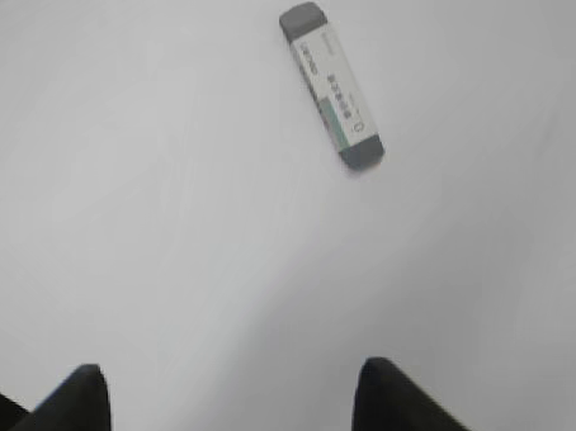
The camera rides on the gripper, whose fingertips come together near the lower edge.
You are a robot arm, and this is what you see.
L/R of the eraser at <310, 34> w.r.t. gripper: right
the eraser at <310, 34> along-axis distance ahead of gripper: 0.148 meters
